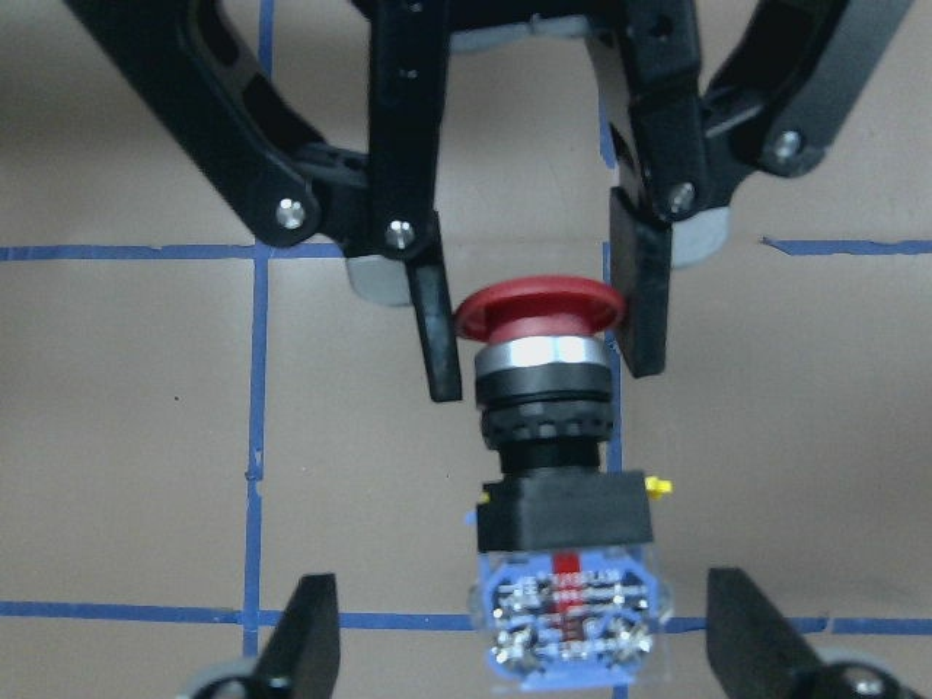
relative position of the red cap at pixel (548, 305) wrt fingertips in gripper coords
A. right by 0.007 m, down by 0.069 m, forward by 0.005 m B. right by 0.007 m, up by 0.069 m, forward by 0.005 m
B.
